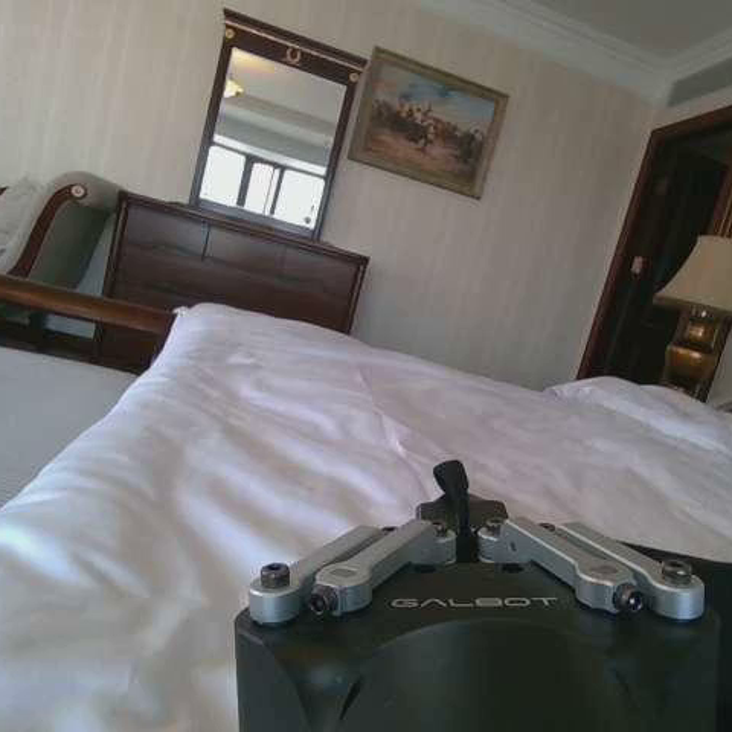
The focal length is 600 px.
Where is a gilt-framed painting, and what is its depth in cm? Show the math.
Location: (429, 122)
Edge pixels: (361, 102), (495, 144)
Span in pixels = √((495 − 361)² + (144 − 102)²) = 140 px
True span ≈ 79.3 cm
Depth = focal length × true span / span in pixels = 600 × 79.3 / 140 = 339.9 cm
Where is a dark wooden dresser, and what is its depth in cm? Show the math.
Location: (179, 255)
Edge pixels: (113, 244), (356, 295)
Span in pixels = √((356 − 113)² + (295 − 244)²) = 248 px
True span ≈ 112.3 cm
Depth = focal length × true span / span in pixels = 600 × 112.3 / 248 = 271.7 cm
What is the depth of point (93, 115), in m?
2.99
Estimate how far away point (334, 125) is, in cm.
321.5
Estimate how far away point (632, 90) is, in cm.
361.3
